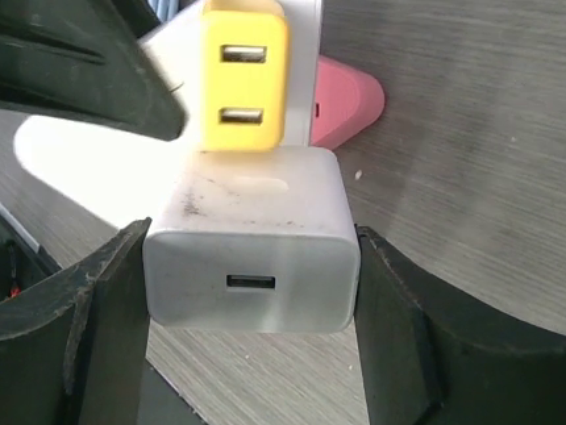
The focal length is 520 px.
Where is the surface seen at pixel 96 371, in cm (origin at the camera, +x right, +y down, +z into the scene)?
(-3.2, 2.7, 9.0)

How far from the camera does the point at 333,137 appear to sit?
27.0cm

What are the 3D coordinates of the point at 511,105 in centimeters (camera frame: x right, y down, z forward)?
(10.5, -4.9, 23.6)

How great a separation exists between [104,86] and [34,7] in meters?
0.033

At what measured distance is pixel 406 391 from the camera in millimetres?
90

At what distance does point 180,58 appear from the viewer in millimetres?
181

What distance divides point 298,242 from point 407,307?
0.038 metres

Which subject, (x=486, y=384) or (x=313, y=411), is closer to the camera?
(x=486, y=384)

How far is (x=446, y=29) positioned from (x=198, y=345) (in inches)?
9.96

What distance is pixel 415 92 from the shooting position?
0.266m

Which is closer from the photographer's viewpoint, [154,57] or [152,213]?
[154,57]

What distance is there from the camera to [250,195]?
13.4 cm

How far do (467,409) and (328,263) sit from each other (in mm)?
61

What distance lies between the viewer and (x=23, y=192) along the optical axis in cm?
54.9

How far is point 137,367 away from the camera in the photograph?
0.386 feet

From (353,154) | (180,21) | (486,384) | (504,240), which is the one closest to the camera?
(486,384)

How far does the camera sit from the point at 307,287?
0.125 meters

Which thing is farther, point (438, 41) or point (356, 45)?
point (356, 45)

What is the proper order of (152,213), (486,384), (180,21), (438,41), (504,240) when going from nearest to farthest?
(486,384), (180,21), (152,213), (504,240), (438,41)

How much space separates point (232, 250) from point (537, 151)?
6.60 inches

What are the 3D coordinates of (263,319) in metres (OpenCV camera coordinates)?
(-0.005, 0.026, 0.129)

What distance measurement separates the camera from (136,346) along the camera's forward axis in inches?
4.60

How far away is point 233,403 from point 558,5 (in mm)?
284
